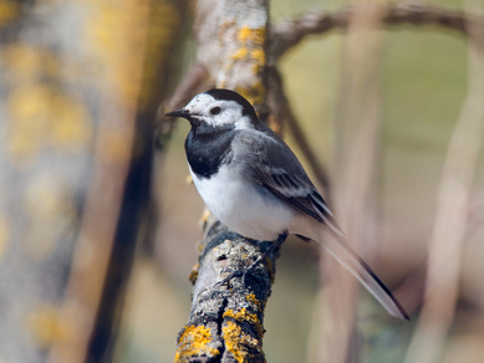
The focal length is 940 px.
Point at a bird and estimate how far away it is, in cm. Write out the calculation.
Location: (264, 183)
Edges: (184, 106), (408, 317)
Span in the image = sqrt((408 - 184)^2 + (317 - 106)^2) = 308 px
True span ≈ 16.5 cm
Distance = focal length * true span / span in the image = 940 * 16.5 / 308 = 50.4 cm
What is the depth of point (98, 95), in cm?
49.3
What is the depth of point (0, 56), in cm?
51.0
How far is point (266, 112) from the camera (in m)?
0.538
